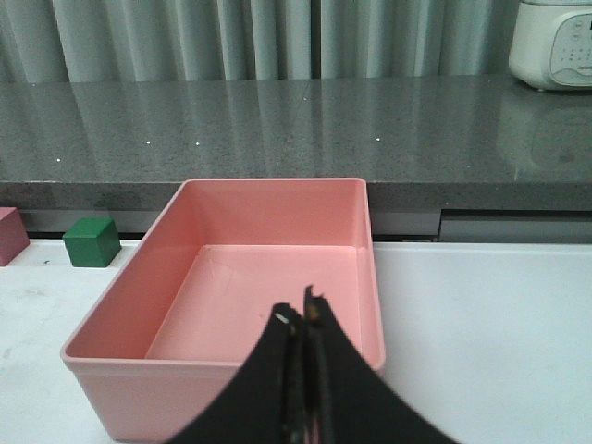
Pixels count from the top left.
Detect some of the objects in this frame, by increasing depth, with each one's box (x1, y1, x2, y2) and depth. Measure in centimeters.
1. pink plastic bin: [62, 179, 385, 441], 50.2 cm
2. green block: [63, 218, 121, 267], 59.3 cm
3. white rice cooker: [509, 0, 592, 90], 85.7 cm
4. gray curtain: [0, 0, 519, 82], 120.0 cm

